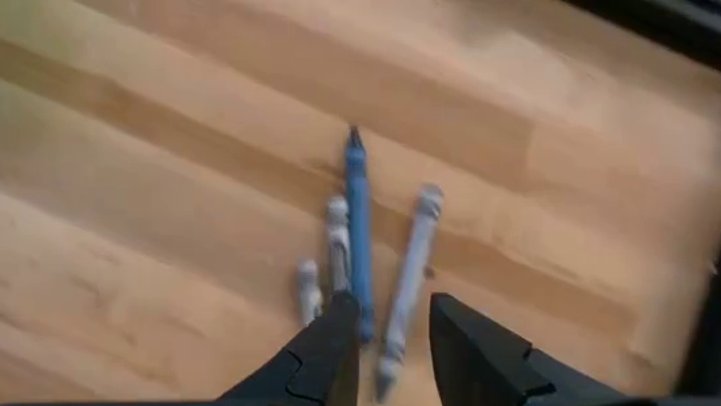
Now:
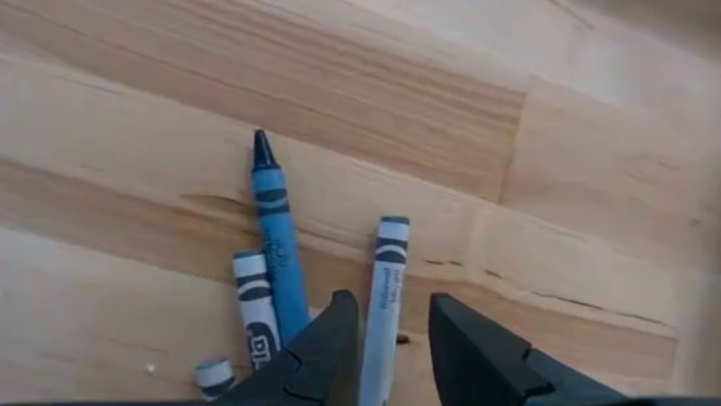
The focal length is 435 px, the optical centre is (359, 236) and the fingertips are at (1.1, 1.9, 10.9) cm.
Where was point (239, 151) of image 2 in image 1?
[340, 137]
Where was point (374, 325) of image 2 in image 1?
[411, 257]
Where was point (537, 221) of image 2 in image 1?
[539, 207]
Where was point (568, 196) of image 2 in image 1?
[563, 194]
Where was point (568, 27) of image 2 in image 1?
[572, 77]
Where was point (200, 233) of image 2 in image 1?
[308, 183]
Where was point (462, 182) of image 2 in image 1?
[486, 174]
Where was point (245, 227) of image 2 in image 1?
[335, 183]
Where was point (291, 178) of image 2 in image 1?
[370, 158]
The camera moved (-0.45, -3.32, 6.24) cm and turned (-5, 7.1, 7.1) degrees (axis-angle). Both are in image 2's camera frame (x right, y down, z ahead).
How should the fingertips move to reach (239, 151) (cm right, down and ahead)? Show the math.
Same point in image 1: (340, 137)
Lens distortion: small
Without the rotation = (340, 137) rotated by (5, -7.1, -7.1) degrees = (269, 101)
Shift in y = 101 − 151 = -50 px
Pixels from centre = 101 − 236 = -135 px
Depth = (focal length × move down − pixels from centre × move ahead) / shift = (435 × (-3.32) − (-135) × 6.24) / (-50) = (-1444.2 − (-842.4)) / (-50) = -601.8 / (-50) = 12.0 cm
Right of the camera = (x − centre x) × depth / focal length = (239 − 359) × 12.0 / 435 = -3.3 cm
Down from the camera = (y − centre y) × depth / focal length = (151 − 236) × 12.0 / 435 = -2.3 cm
Offset = (right, down, depth) − fingertips = (-3.3, -2.3, 12.0) − (1.1, 1.9, 10.9) = (-4.4, -4.2, 1.1) cm
Would the fingertips close on that exact spot? no
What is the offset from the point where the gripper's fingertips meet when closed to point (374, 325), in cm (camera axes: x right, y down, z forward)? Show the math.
Same point in image 1: (411, 257)
Lens distortion: small
Without the rotation = (411, 257) rotated by (5, -7.1, -7.1) degrees = (357, 216)
Shift in y = 216 − 325 = -109 px
Pixels from centre = 216 − 236 = -20 px
Depth = (focal length × move down − pixels from centre × move ahead) / shift = (435 × (-3.32) − (-20) × 6.24) / (-109) = (-1444.2 − (-124.8)) / (-109) = -1319.4 / (-109) = 12.1 cm
Right of the camera = (x − centre x) × depth / focal length = (374 − 359) × 12.1 / 435 = 0.4 cm
Down from the camera = (y − centre y) × depth / focal length = (325 − 236) × 12.1 / 435 = 2.5 cm
Offset = (right, down, depth) − fingertips = (0.4, 2.5, 12.1) − (1.1, 1.9, 10.9) = (-0.7, 0.6, 1.2) cm
Would the fingertips close on that exact spot? maybe
